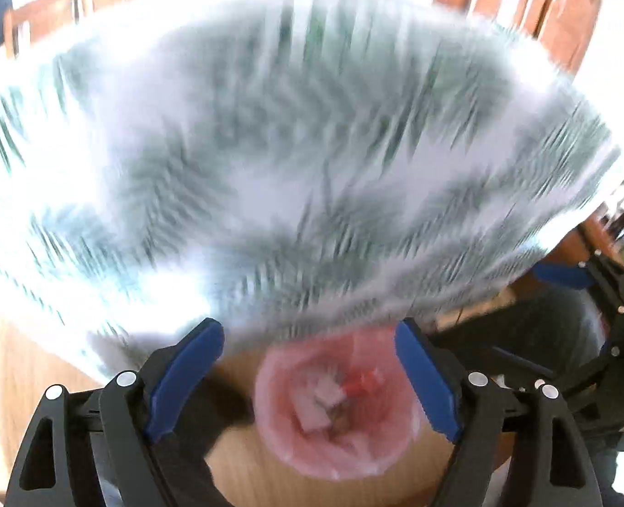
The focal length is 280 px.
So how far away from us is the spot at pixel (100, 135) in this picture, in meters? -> About 0.092 m
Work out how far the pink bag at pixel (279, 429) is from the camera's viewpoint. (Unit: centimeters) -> About 37.0 cm
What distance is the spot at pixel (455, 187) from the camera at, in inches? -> About 7.2 in
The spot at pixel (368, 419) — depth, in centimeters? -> About 54.8 cm
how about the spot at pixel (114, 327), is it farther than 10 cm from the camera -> Yes
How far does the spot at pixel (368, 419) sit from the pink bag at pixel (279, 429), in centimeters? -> About 27.4 cm
